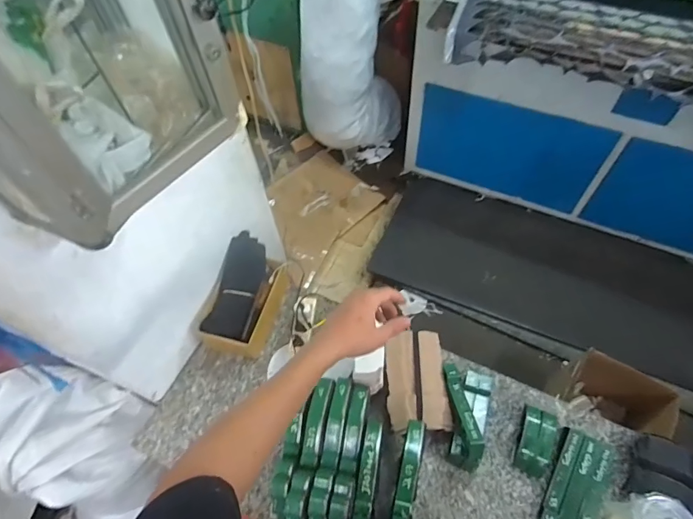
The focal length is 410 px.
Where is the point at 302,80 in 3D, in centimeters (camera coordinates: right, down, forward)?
(-22.2, -89.7, 211.9)

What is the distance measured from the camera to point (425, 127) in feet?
7.13

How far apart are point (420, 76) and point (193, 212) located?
4.585 ft

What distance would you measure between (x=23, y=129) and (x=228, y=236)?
27.95 inches

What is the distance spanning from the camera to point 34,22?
0.43m

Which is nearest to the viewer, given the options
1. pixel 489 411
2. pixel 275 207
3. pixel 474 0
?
pixel 489 411

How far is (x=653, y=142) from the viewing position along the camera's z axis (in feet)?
5.26

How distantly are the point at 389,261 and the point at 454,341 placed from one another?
75.4cm

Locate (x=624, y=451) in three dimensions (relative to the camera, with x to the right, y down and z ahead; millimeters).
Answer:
(651, 450, 936)

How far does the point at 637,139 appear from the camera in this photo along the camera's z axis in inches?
64.77

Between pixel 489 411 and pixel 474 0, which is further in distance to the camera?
pixel 474 0

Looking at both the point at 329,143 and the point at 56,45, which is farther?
the point at 329,143

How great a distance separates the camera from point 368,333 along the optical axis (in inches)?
21.52

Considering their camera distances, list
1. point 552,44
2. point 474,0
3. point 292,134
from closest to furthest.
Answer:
point 552,44 → point 474,0 → point 292,134

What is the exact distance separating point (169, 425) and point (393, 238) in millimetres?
1713

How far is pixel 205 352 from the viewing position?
3.735 ft

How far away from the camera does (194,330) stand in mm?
1105

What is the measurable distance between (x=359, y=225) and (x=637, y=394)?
4.741 feet

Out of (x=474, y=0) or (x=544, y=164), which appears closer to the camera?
(x=474, y=0)

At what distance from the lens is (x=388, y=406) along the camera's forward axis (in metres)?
0.96

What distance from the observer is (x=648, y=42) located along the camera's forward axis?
131.3 cm

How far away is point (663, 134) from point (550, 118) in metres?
0.42

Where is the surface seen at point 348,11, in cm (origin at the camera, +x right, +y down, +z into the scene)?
(1.2, -108.6, 186.0)
